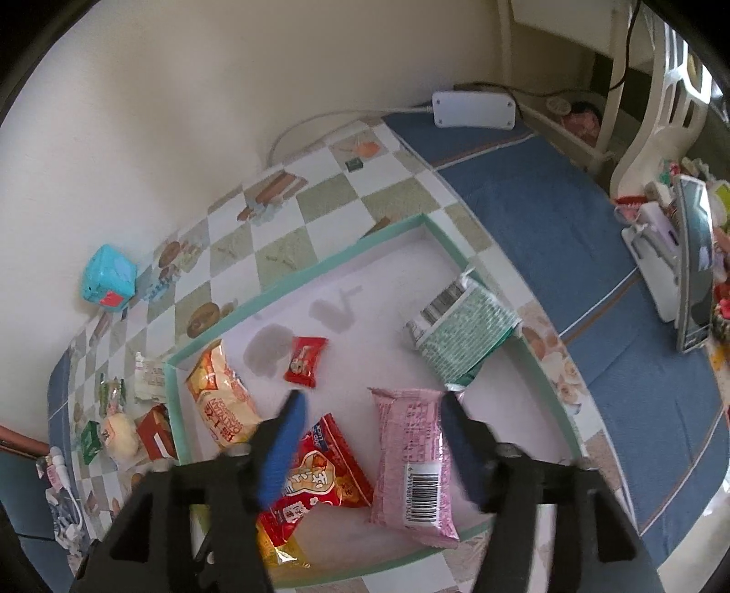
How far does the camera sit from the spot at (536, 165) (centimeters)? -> Depth: 25.9 cm.
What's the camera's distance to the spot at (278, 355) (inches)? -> Roughly 9.3 in.
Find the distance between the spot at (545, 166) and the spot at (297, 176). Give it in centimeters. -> About 32.0 cm apart.
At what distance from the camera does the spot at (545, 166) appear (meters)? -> About 0.256 m from the camera.
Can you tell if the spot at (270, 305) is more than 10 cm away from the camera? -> yep
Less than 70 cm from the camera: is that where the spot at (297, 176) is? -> yep
